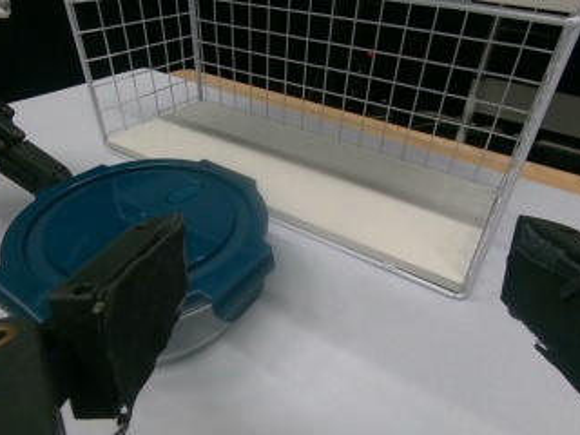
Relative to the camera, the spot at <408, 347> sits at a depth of 25.2 centimeters.
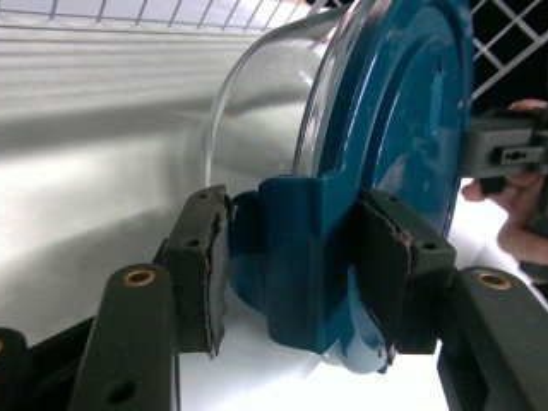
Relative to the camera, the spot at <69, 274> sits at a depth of 12.6 centimeters.
